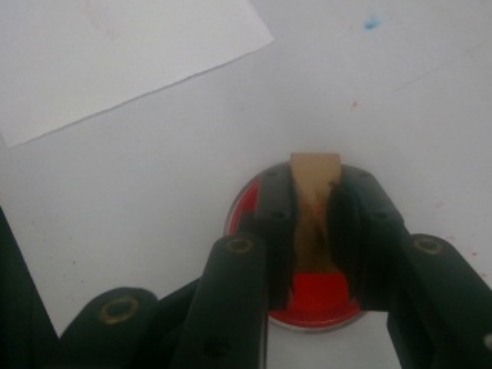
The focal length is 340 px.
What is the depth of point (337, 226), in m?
0.09
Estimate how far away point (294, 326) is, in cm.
14.5
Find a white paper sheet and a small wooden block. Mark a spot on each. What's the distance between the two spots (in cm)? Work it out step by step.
White paper sheet: pixel (76, 56), depth ≈ 18.1 cm
Small wooden block: pixel (315, 168), depth ≈ 10.0 cm
Gap across the image ≈ 14.0 cm
Depth gap = 18.1 - 10.0 = 8.1 cm
Total distance = sqrt(gap across the image^2 + depth gap^2) = sqrt(14.0^2 + 8.1^2) = 16.2 cm
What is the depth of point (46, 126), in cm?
16.9
